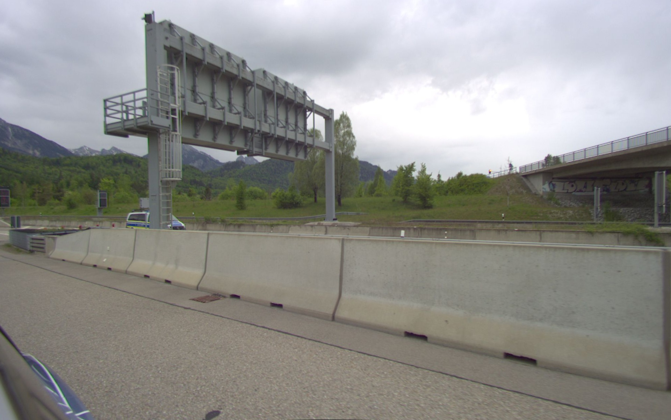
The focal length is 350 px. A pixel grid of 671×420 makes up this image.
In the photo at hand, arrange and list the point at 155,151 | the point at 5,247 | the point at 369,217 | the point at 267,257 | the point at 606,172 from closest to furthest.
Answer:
1. the point at 267,257
2. the point at 155,151
3. the point at 5,247
4. the point at 369,217
5. the point at 606,172

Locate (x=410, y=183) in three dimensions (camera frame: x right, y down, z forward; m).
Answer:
(12.85, -3.97, 56.03)

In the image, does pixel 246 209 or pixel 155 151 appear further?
pixel 246 209

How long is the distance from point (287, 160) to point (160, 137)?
37.6 feet

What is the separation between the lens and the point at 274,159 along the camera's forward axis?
23.8 metres

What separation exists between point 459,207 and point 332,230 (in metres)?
33.5

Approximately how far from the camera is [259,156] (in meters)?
20.8

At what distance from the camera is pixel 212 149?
61.9ft

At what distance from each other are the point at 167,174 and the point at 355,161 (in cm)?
4464

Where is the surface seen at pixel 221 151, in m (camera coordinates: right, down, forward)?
(-6.08, -3.15, 19.53)

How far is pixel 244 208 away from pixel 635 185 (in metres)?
61.3

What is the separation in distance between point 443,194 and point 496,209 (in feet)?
60.8

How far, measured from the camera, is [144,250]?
898 cm

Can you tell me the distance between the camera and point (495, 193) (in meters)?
58.8

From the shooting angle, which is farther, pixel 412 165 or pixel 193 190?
pixel 193 190

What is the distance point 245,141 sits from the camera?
19469mm

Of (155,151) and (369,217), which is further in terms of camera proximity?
(369,217)

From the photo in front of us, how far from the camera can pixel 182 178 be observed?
13968mm

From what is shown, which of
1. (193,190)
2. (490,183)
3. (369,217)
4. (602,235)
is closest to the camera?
(602,235)

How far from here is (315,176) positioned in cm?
5980

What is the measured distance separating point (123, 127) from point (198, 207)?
203 ft

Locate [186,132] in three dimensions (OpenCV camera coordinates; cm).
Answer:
(-663, -339, 1607)

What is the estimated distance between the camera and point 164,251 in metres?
8.34
